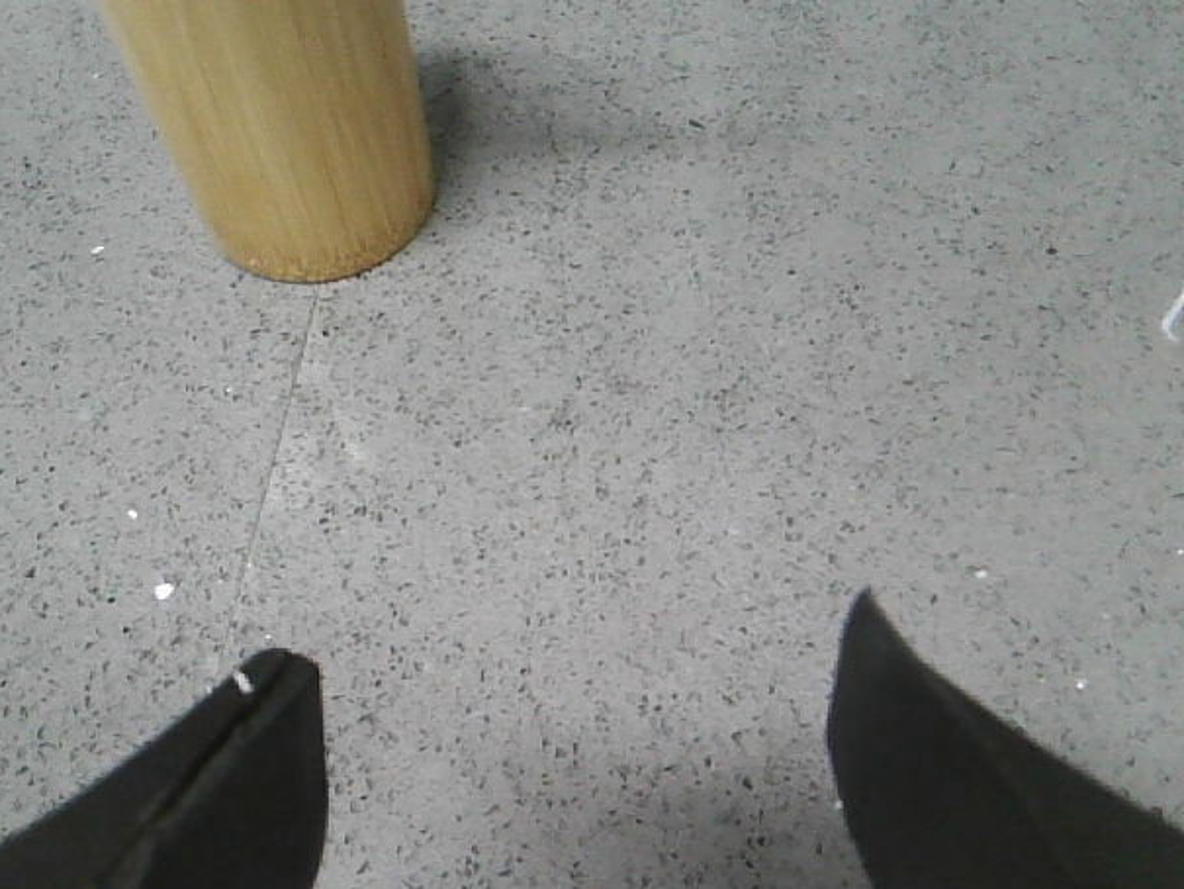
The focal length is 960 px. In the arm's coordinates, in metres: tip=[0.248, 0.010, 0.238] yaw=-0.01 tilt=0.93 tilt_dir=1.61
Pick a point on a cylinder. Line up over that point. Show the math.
Cylinder: at (286, 102)
Spot straight below the gripper: (612, 882)
Offset right in the image ≈ -0.076 m
Offset up in the image ≈ 0.182 m
Image right, in the arm's axes = (cos(yaw), sin(yaw)) = (cos(-0.01), sin(-0.01)) = (1.000, -0.010)
Image up, in the arm's axes = (-sin(yaw), cos(yaw)) = (0.010, 1.000)
Move = offset right × image right + offset up × image up = -0.076 × (1.000, -0.010) + 0.182 × (0.010, 1.000) = (-0.074, 0.183) m
Goal = tip + move = (0.248, 0.010) + (-0.074, 0.183) = (0.174, 0.193) m
Length of the move = √((-0.074)² + 0.183²) = 0.197 m
Lined up before the move (within 0.02 m)? 0.197 ≥ 0.02, so no
